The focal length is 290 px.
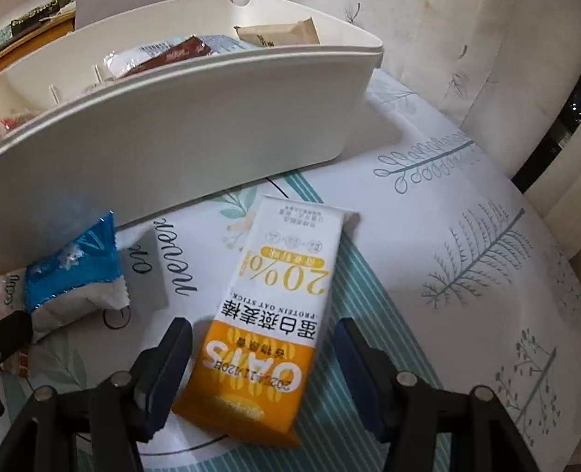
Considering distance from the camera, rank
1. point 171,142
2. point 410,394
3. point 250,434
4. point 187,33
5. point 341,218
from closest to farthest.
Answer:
point 410,394 < point 250,434 < point 171,142 < point 341,218 < point 187,33

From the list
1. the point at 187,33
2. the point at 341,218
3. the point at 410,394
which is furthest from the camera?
the point at 187,33

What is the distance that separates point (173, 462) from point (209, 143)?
5.96 inches

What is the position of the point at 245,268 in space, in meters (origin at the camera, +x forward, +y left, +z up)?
(0.123, 0.020, -0.014)

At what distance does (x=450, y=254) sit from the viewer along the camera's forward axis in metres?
0.160

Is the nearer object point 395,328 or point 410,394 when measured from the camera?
point 410,394

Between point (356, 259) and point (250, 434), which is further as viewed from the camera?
point (356, 259)

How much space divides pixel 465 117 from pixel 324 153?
0.193 m

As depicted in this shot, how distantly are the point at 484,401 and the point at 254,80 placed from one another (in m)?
0.146

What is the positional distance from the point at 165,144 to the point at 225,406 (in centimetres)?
11.4

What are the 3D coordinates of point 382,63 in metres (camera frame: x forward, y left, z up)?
(0.302, -0.122, 0.221)

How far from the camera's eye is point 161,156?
0.122 meters

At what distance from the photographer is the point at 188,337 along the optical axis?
0.103m

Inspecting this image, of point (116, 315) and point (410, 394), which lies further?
point (116, 315)

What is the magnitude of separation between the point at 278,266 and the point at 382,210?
0.086 meters

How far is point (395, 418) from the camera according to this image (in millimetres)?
63

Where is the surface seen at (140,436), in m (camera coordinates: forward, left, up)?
(0.055, 0.040, -0.055)

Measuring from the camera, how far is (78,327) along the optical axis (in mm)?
114

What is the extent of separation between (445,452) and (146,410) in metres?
0.138

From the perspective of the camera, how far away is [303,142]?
0.528ft

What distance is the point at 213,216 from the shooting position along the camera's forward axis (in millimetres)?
160

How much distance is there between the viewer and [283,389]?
0.307ft

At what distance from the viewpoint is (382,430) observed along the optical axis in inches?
2.41
